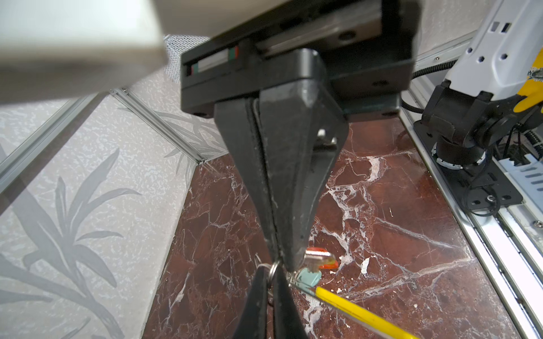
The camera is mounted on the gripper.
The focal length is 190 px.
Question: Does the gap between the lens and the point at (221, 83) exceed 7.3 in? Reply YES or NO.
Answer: NO

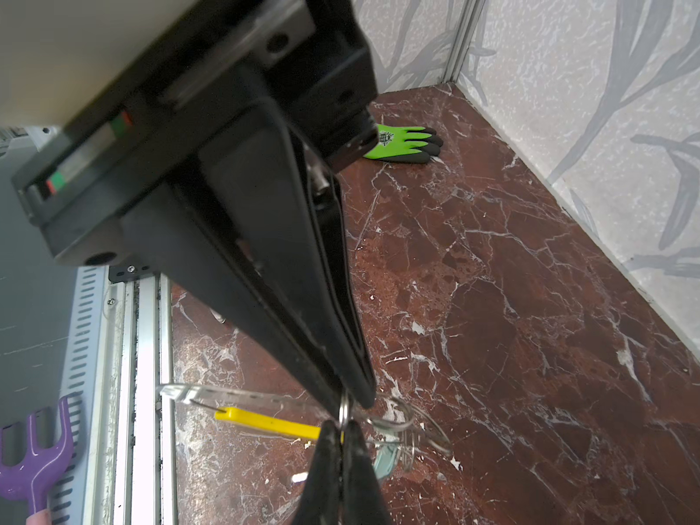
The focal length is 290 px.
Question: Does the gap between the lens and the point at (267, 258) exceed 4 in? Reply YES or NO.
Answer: NO

